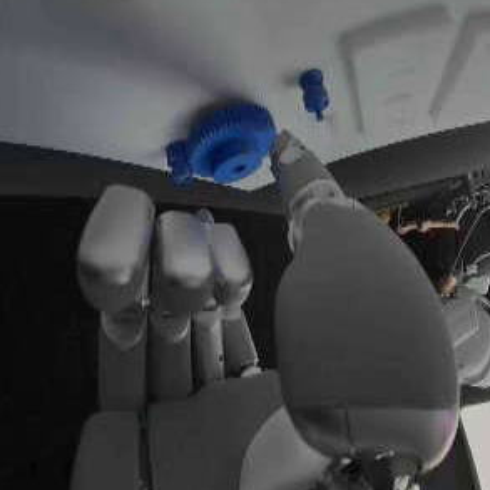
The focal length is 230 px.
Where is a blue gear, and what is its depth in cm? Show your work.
Position in the image: (229, 144)
Edge pixels: (211, 116), (233, 182)
Size in the image = √((233 - 211)² + (182 - 116)²) = 70 px
True size ≈ 4.1 cm
Distance from the camera = focal length × true size / size in the image = 230 × 4.1 / 70 = 13.5 cm
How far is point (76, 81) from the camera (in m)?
0.069
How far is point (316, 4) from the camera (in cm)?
6.6
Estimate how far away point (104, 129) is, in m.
0.109
